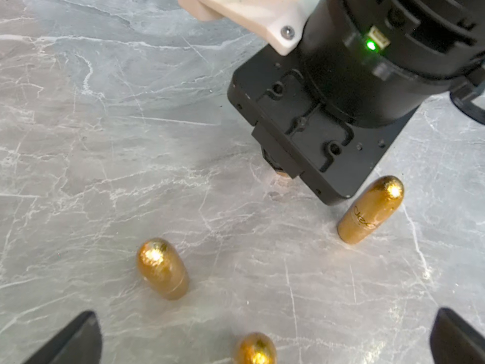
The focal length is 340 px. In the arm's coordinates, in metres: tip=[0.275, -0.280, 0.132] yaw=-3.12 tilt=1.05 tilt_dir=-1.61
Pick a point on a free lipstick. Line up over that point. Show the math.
Free lipstick: at (255, 357)
Where the gripper would land: (255, 340)
Offset right in the picture ≈ 0.001 m
Offset up in the picture ≈ -0.006 m
Picture right, in the arm's axes = (cos(yaw), sin(yaw)) = (cos(-3.12), sin(-3.12)) = (-1.000, -0.022)
Picture up, in the arm's axes = (-sin(yaw), cos(yaw)) = (0.022, -1.000)
Move = offset right × picture right + offset up × picture up = 0.001 × (-1.000, -0.022) + (-0.006) × (0.022, -1.000) = (-0.001, 0.006) m
New position = tip + move = (0.275, -0.280) + (-0.001, 0.006) = (0.274, -0.274) m
Distance to move = √((-0.001)² + 0.006²) = 0.006 m
Lined up before the move (within 0.02 m)? 0.006 < 0.02, so yes
